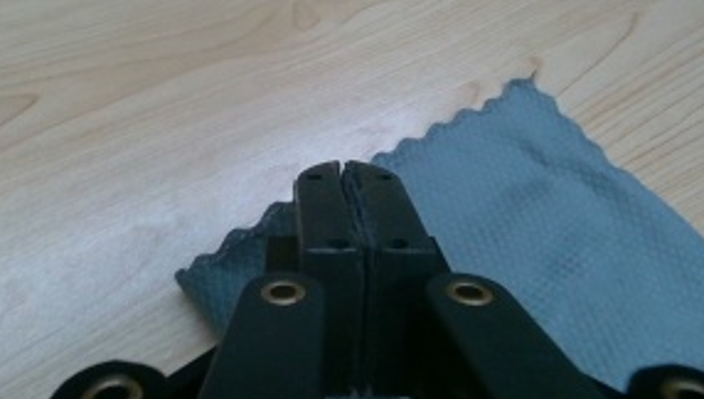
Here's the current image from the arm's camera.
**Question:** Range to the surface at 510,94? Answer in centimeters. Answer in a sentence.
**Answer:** It's roughly 21.8cm from the lens.

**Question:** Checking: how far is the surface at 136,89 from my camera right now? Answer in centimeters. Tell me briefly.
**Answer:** Somewhere near 18.0cm.

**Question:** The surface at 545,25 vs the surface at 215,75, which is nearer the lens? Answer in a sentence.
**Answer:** The surface at 215,75 is in front.

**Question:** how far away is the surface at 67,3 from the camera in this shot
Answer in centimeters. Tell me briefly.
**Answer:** Close to 18.7cm.

